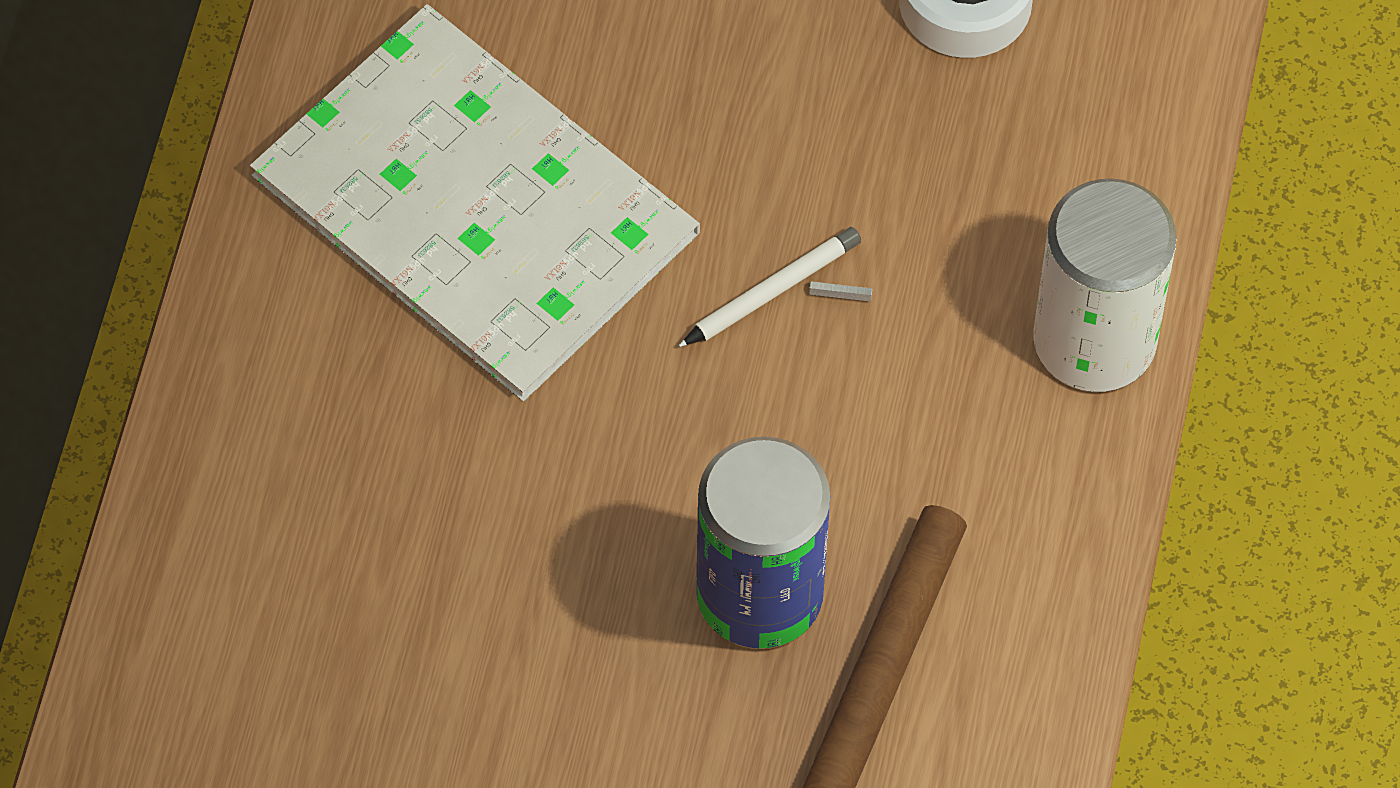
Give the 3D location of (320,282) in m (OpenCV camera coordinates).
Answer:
(-0.203, -0.060, 2.786)

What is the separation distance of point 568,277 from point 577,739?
26.2 centimetres

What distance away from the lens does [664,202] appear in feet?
9.17

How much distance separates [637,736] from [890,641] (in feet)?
0.46

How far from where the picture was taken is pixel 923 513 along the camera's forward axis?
2.71 m

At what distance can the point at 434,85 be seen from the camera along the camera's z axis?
2.83 metres

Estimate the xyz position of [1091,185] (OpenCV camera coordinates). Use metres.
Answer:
(0.201, -0.107, 2.677)

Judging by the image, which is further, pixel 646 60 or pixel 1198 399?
pixel 1198 399

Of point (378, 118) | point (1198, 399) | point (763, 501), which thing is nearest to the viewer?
point (763, 501)

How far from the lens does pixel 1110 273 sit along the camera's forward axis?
265.4cm

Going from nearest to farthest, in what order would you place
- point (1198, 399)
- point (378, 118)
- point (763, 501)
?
point (763, 501) → point (378, 118) → point (1198, 399)

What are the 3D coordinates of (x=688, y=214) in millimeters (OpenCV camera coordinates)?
(-6, -96, 2794)

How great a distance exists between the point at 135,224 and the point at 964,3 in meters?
0.88

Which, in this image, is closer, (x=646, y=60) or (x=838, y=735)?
(x=838, y=735)

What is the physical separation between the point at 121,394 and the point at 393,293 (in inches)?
28.21

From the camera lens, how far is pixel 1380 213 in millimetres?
3531

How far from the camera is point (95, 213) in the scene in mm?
3397

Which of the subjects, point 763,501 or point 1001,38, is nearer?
point 763,501

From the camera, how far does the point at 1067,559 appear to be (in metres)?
2.71

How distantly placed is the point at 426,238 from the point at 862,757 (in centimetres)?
38.0

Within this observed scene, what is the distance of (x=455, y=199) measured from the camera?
9.172 feet

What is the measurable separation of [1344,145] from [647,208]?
0.90 metres

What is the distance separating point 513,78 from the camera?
2830 millimetres
